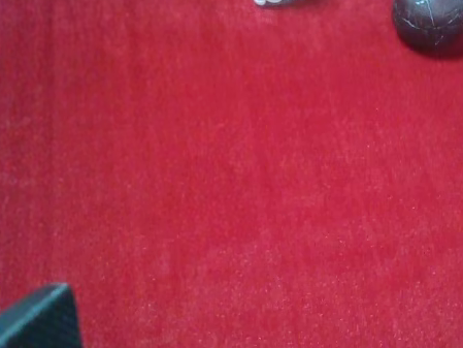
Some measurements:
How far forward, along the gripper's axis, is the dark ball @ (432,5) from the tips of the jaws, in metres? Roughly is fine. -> 0.35 m.
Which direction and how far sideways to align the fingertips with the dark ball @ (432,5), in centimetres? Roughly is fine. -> 8 cm to the right.
